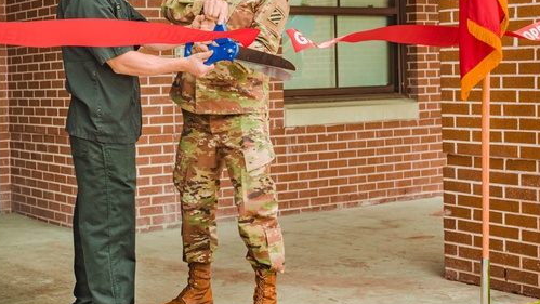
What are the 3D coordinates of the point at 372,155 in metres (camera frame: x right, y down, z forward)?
(0.97, 0.03, 8.92)

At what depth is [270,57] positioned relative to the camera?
426 cm

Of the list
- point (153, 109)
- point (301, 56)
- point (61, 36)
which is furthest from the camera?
point (301, 56)

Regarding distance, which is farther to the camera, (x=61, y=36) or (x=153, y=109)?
(x=153, y=109)

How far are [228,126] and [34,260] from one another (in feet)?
8.02

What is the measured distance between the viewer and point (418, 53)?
9343 mm

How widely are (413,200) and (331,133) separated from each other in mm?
1222

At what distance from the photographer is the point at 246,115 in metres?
4.42

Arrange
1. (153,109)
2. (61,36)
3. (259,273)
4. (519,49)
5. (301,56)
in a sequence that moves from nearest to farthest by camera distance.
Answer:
(61,36)
(259,273)
(519,49)
(153,109)
(301,56)

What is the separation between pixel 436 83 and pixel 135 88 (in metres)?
5.82

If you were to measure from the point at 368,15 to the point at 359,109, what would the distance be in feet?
3.49

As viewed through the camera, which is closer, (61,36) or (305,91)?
(61,36)

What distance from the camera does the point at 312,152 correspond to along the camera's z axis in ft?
27.8

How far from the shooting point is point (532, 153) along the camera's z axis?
5.22 metres

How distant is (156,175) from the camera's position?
7.39 m

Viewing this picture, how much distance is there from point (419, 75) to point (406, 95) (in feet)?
0.82

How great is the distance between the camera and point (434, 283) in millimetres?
5542

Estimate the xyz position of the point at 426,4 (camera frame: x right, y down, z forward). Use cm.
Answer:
(156, -147, 937)

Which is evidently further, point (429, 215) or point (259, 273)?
point (429, 215)

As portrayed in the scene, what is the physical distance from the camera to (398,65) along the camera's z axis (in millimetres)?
9444

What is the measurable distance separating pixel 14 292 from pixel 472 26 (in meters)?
2.93

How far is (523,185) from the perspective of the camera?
5.28 meters

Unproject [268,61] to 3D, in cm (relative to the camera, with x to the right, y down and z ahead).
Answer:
(-1, -42, 426)
